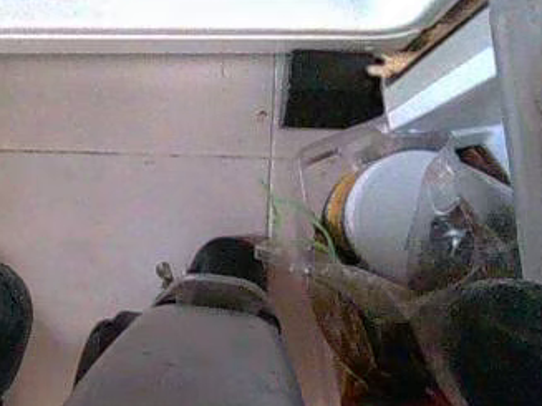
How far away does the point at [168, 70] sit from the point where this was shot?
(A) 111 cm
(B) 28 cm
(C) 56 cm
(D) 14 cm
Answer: C
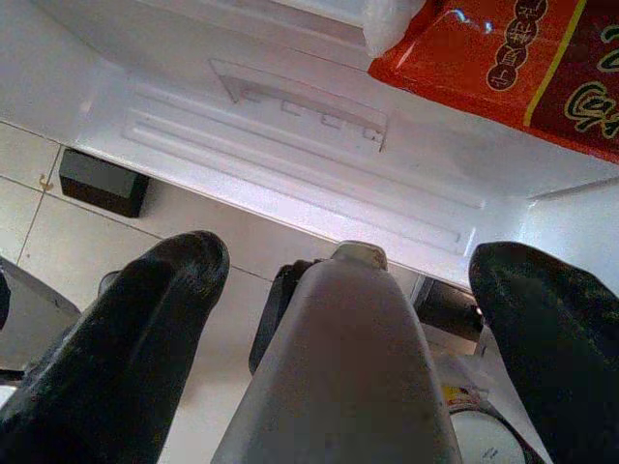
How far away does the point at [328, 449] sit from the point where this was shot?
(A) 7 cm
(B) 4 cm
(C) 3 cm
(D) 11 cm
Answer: A
